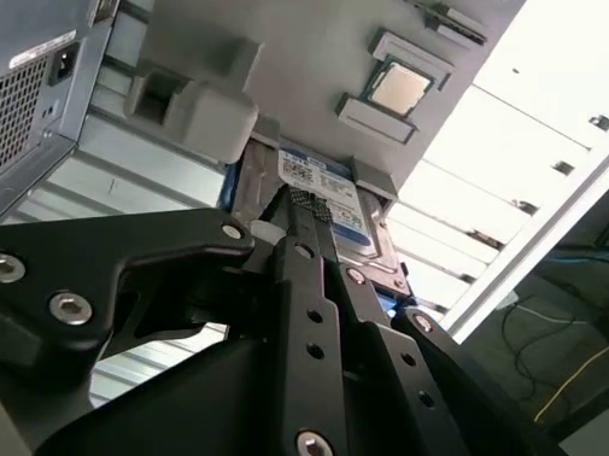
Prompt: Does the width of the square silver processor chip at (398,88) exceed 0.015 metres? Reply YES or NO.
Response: YES

